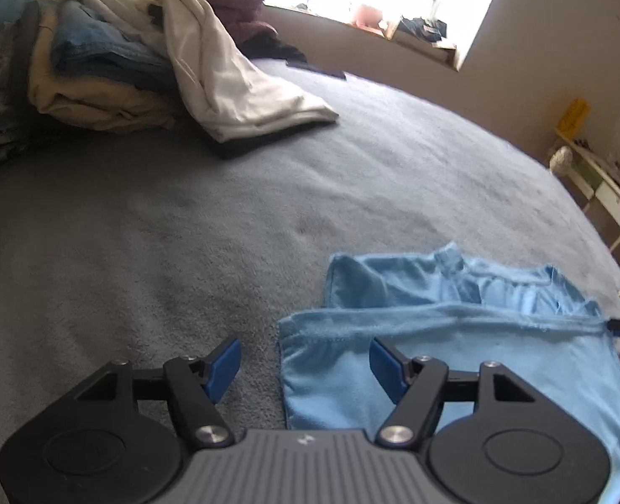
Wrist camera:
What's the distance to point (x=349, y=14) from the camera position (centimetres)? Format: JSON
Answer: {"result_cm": 146.5}
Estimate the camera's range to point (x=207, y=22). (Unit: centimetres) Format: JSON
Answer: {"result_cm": 27.3}
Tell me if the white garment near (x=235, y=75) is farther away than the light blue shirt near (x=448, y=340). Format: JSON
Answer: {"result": true}
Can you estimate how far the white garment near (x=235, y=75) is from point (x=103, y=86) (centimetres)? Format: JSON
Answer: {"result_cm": 15.1}
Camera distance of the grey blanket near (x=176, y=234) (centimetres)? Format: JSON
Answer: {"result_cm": 20.8}
